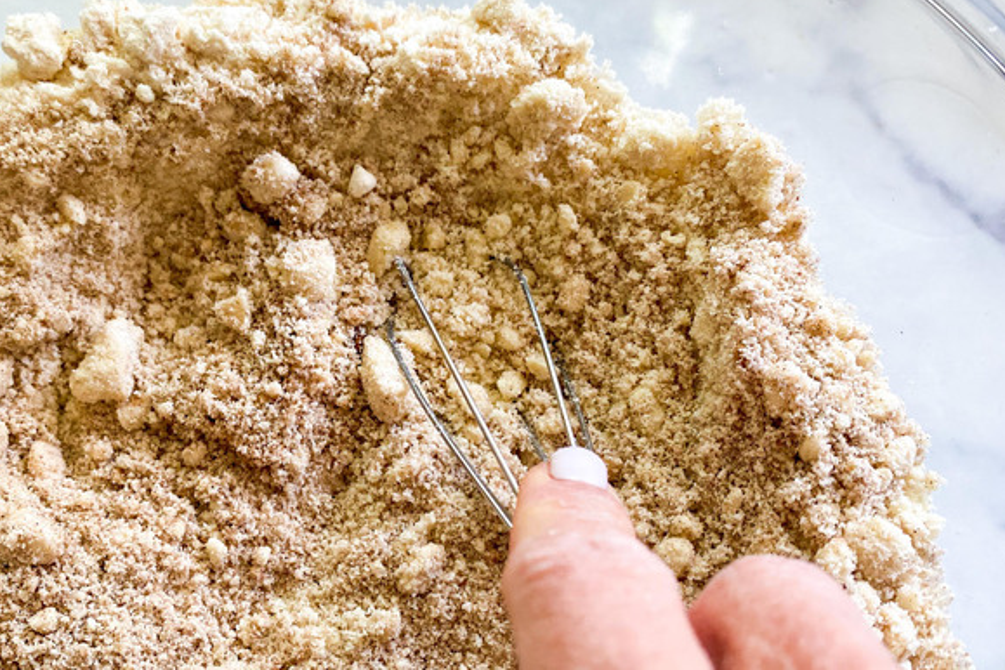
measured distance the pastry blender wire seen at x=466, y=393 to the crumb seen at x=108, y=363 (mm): 55
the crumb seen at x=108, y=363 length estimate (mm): 14
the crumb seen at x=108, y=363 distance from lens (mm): 192
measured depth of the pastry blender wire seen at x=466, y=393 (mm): 191
